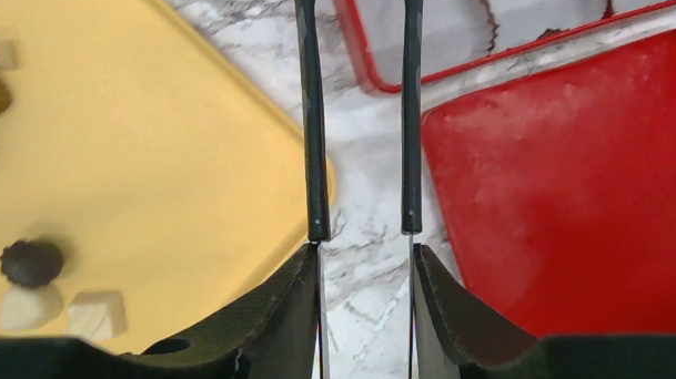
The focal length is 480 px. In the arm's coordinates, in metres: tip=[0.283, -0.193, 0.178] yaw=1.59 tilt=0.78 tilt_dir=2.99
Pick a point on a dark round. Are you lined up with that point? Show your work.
Dark round: at (30, 259)
Spot straight below the gripper: (333, 194)
Error right in the picture ~ -0.170 m
Error up in the picture ~ -0.031 m
Picture right, in the arm's axes = (cos(yaw), sin(yaw)) = (cos(1.59), sin(1.59)) = (-0.019, 1.000)
Picture up, in the arm's axes = (-sin(yaw), cos(yaw)) = (-1.000, -0.019)
Move = error right * picture right + error up * picture up = -0.170 * (-0.019, 1.000) + (-0.031) * (-1.000, -0.019) = (0.034, -0.169) m
Goal = tip + move = (0.283, -0.193) + (0.034, -0.169) = (0.317, -0.362) m
Length of the move = sqrt(0.034**2 + (-0.169)**2) = 0.172 m
Lined up (within 0.02 m)? 0.172 >= 0.02, so no
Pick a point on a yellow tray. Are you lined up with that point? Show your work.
Yellow tray: at (144, 171)
Spot straight below the gripper: (333, 194)
Error right in the picture ~ -0.113 m
Error up in the picture ~ 0.016 m
Picture right, in the arm's axes = (cos(yaw), sin(yaw)) = (cos(1.59), sin(1.59)) = (-0.019, 1.000)
Picture up, in the arm's axes = (-sin(yaw), cos(yaw)) = (-1.000, -0.019)
Move = error right * picture right + error up * picture up = -0.113 * (-0.019, 1.000) + 0.016 * (-1.000, -0.019) = (-0.014, -0.113) m
Goal = tip + move = (0.283, -0.193) + (-0.014, -0.113) = (0.269, -0.306) m
Length of the move = sqrt((-0.014)**2 + (-0.113)**2) = 0.114 m
Lined up (within 0.02 m)? 0.114 >= 0.02, so no
